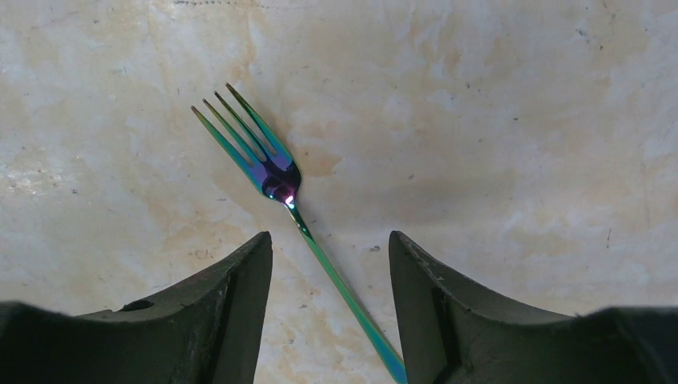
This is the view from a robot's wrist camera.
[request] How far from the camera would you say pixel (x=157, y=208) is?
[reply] The depth is 17.3 cm.
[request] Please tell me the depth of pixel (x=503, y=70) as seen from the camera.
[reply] Depth: 15.0 cm.
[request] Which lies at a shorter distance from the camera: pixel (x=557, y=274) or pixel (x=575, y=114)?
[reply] That's pixel (x=575, y=114).
